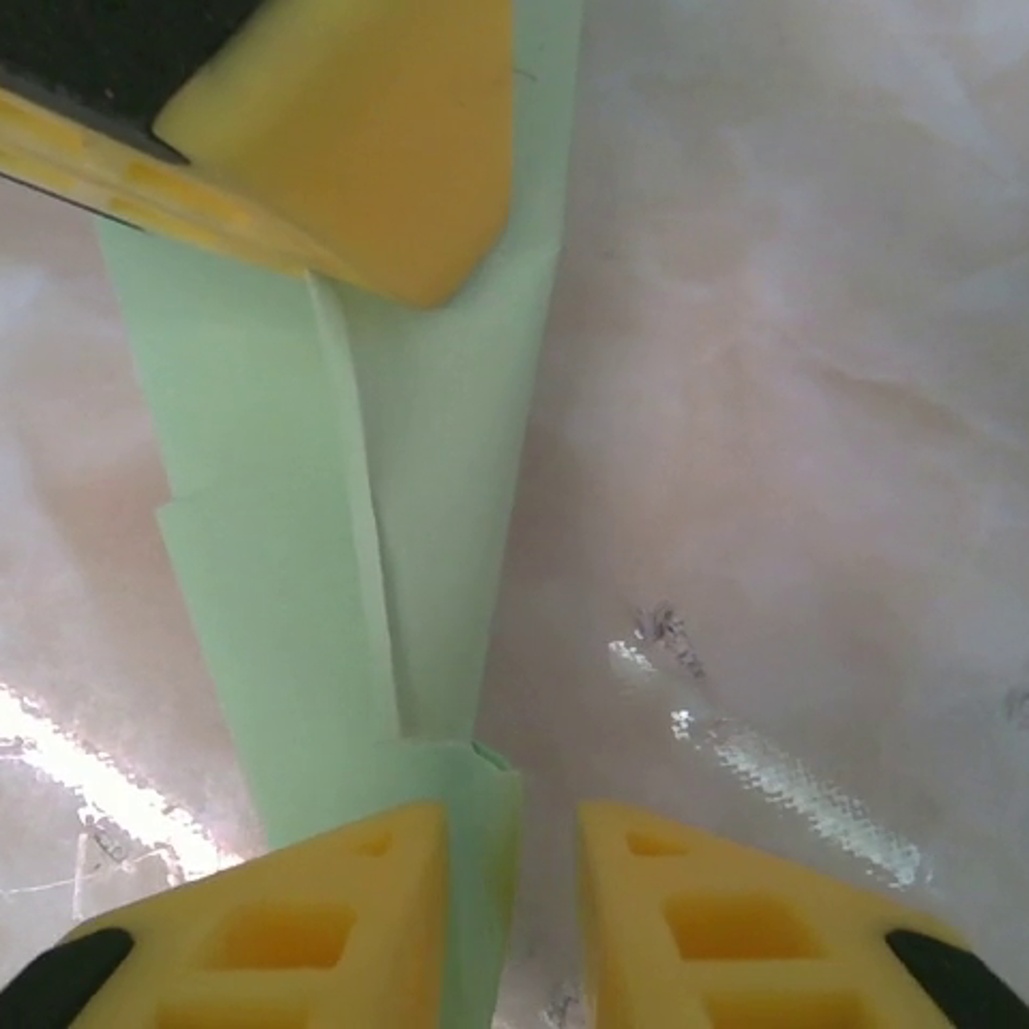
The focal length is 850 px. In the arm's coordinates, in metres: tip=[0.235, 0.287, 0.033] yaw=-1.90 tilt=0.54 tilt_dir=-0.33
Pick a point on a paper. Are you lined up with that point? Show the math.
Paper: at (333, 526)
Going straight down, the gripper lands at: (512, 790)
Error right in the image ~ -0.024 m
Error up in the image ~ 0.037 m
Image right, in the arm's axes = (cos(yaw), sin(yaw)) = (cos(-1.90), sin(-1.90)) = (-0.323, -0.946)
Image up, in the arm's axes = (-sin(yaw), cos(yaw)) = (0.946, -0.323)
Move = error right * image right + error up * image up = -0.024 * (-0.323, -0.946) + 0.037 * (0.946, -0.323) = (0.043, 0.011) m
Target = tip + move = (0.235, 0.287) + (0.043, 0.011) = (0.278, 0.298) m
Distance to move = sqrt(0.043**2 + 0.011**2) = 0.044 m
Lined up (within 0.02 m)? 0.044 >= 0.02, so no
